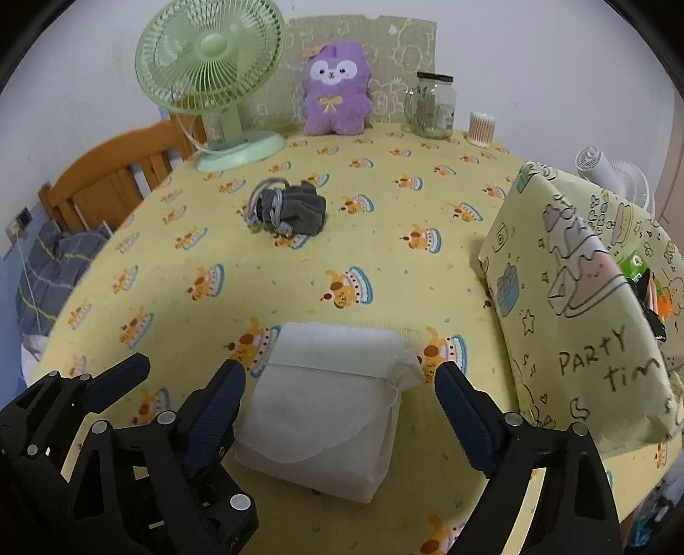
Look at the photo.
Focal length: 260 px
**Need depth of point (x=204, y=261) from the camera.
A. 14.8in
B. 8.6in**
B

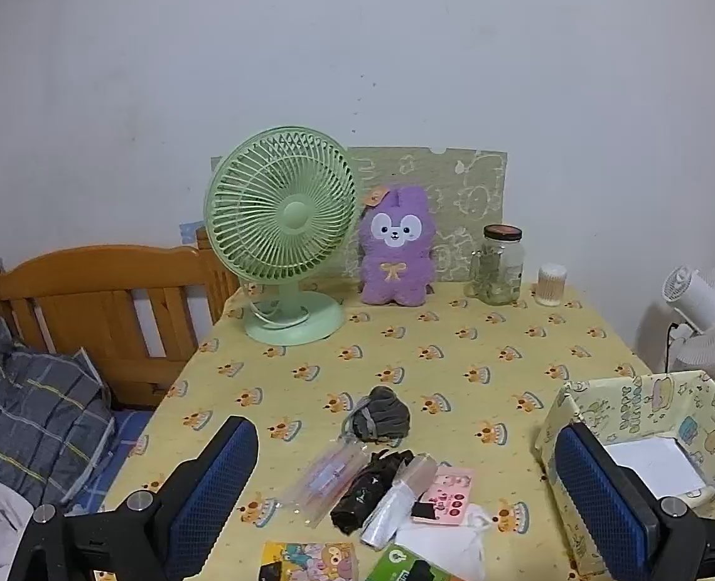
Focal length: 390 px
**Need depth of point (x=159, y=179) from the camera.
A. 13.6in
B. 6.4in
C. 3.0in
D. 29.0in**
D

